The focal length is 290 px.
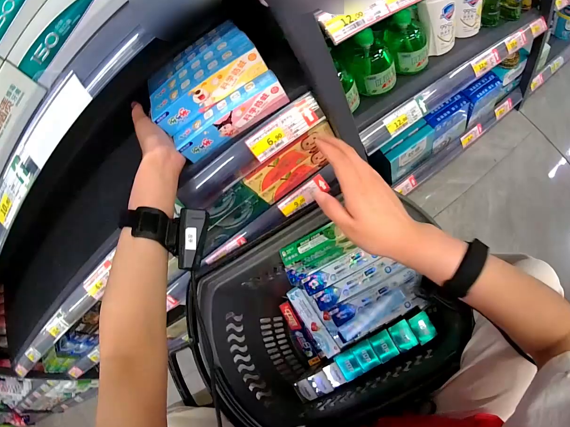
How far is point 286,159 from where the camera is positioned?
1.448ft

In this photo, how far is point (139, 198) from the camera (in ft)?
0.984

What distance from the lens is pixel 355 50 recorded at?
43.1 cm

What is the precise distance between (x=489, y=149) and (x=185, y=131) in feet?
2.878

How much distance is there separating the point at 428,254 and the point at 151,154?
321mm

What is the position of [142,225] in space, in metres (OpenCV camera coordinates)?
(-0.152, 0.013, 0.283)

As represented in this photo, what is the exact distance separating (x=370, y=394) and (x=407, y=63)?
0.591m

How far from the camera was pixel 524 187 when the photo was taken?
0.673m

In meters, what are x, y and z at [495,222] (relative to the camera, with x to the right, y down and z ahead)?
(0.628, 0.031, 0.703)

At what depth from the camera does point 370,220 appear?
27.5 centimetres

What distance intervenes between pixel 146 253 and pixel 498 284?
35.3cm

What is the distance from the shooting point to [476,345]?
299 millimetres

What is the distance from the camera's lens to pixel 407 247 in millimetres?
265

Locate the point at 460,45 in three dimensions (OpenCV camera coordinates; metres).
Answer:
(0.356, -0.350, 0.444)

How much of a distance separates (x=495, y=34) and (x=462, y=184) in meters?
0.480

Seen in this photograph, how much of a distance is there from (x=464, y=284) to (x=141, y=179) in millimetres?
377

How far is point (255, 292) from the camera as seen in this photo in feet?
2.272

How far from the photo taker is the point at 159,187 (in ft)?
1.019
